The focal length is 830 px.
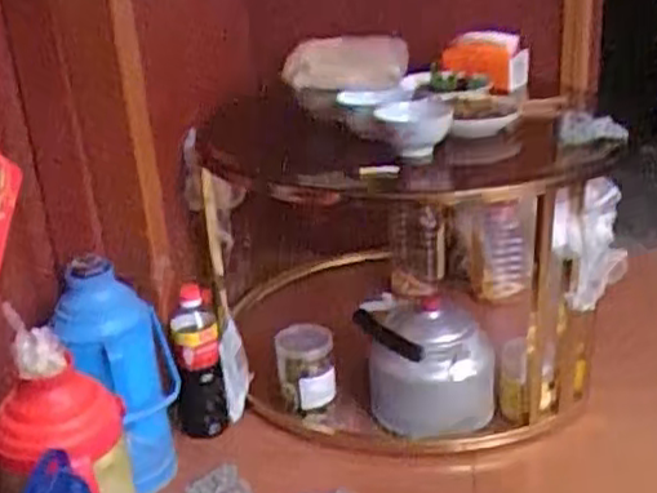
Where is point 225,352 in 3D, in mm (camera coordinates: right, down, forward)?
(-163, 168, 1314)

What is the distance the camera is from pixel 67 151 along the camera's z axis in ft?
3.959

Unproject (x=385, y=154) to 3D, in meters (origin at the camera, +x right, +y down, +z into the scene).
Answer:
(0.085, -0.138, 1.251)

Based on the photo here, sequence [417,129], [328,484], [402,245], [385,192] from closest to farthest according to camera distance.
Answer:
[417,129] → [328,484] → [385,192] → [402,245]

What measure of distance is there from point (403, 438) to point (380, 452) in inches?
1.75

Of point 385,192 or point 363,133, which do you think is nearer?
point 363,133

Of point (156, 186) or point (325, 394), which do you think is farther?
point (325, 394)

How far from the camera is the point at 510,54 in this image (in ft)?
4.617

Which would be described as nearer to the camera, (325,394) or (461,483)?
(461,483)

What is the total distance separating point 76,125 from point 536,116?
70.4cm

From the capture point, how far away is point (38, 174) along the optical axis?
4.064 ft

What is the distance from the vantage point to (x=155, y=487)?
125.5 centimetres

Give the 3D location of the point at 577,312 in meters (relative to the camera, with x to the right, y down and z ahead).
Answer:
(0.374, 0.100, 1.249)

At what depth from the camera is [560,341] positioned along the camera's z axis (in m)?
1.304

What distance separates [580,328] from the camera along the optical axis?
1.287 metres

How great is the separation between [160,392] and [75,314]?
16.5cm

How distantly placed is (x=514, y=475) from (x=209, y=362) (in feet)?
1.625

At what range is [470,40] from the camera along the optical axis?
125.6cm

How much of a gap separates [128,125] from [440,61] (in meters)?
0.505

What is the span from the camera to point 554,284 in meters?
1.251

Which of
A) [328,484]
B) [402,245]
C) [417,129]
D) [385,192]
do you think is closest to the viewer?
[417,129]

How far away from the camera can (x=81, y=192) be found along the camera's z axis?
4.047 ft

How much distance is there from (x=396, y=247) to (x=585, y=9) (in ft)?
1.968
